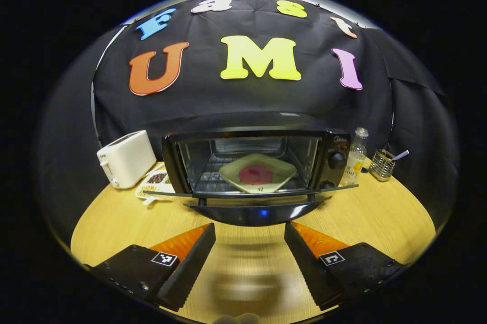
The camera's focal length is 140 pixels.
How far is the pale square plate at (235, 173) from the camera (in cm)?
30.0
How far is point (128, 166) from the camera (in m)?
0.311
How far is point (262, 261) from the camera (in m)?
0.178
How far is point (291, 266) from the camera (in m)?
0.166
